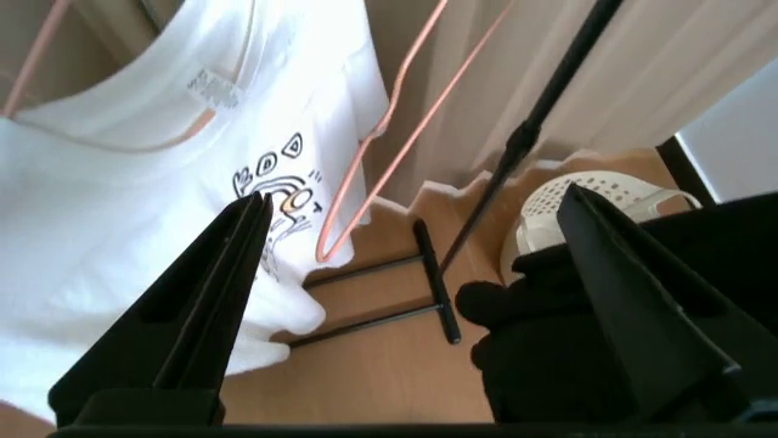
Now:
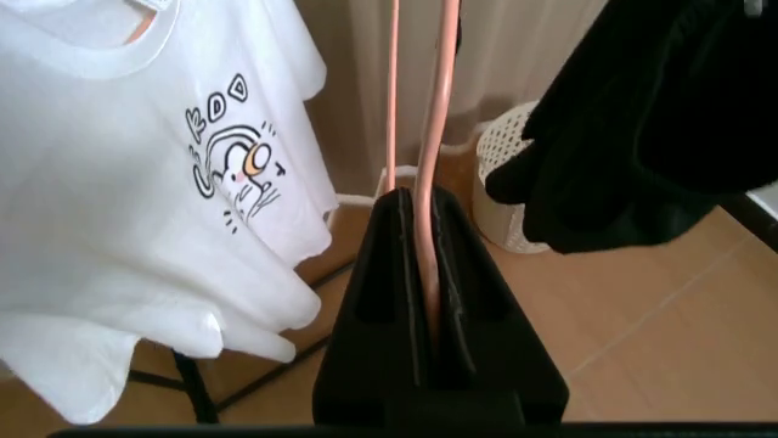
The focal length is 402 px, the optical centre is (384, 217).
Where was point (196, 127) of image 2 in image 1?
[241, 184]
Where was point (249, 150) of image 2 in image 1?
[291, 194]
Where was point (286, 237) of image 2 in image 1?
[308, 255]
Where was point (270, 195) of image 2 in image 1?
[302, 225]
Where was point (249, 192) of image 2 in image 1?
[281, 224]
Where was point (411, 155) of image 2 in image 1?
[456, 178]
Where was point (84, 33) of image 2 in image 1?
[145, 142]
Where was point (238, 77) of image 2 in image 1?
[296, 136]
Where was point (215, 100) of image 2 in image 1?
[267, 159]
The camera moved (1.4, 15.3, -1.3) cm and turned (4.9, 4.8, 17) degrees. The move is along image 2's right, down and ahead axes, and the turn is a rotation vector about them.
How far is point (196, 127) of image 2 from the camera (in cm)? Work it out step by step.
Same point in image 1: (241, 184)
Lens distortion: small
With the camera's turn undone = (241, 184) rotated by (-4.9, -4.8, -17) degrees = (204, 267)
Shift in y = 267 - 127 = 140 px
Pixels from centre = 267 - 217 = 50 px
Depth = (focal length * move down - pixels from centre * move ahead) / shift = (402 * 15.3 - 50 * (-1.3)) / 140 = (6150.6 - (-65)) / 140 = 6215.6 / 140 = 44.4 cm
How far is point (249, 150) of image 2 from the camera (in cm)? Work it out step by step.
Same point in image 1: (291, 194)
Lens distortion: small
With the camera's turn undone = (291, 194) rotated by (-4.9, -4.8, -17) degrees = (257, 262)
Shift in y = 262 - 150 = 112 px
Pixels from centre = 262 - 217 = 45 px
Depth = (focal length * move down - pixels from centre * move ahead) / shift = (402 * 15.3 - 45 * (-1.3)) / 112 = (6150.6 - (-58.5)) / 112 = 6209.1 / 112 = 55.4 cm
